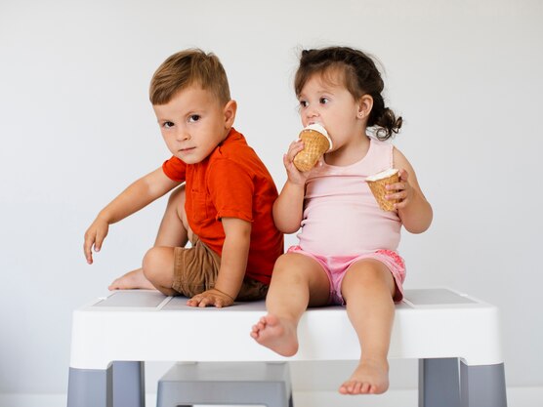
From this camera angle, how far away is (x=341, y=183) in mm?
1477

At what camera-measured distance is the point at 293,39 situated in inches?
93.2

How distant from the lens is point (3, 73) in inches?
94.5

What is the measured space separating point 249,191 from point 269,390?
0.48 meters

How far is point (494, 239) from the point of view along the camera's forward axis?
2.42 metres

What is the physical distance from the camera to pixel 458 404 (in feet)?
5.15

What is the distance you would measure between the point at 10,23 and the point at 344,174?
1.44 meters

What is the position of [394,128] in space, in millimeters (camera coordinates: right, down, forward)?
(262, -161, 1595)

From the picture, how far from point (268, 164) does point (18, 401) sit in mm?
1121

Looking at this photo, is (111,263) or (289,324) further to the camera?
(111,263)

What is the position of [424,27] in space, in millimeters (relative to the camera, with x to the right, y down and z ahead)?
(486, -559, 2376)

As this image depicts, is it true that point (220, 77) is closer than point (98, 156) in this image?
Yes

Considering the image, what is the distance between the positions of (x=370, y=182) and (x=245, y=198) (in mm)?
234

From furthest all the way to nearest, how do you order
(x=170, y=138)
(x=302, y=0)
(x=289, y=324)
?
(x=302, y=0) > (x=170, y=138) > (x=289, y=324)

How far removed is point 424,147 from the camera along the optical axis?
2391mm

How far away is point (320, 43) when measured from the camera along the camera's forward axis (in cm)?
235

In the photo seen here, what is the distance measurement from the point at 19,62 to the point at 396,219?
1493mm

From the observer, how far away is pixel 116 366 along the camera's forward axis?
5.32ft

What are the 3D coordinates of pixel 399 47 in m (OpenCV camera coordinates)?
(0.41, -0.50, 2.38)

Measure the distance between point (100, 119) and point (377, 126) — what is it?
109 centimetres

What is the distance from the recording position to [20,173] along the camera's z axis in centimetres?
242

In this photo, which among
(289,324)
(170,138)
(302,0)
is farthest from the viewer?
(302,0)
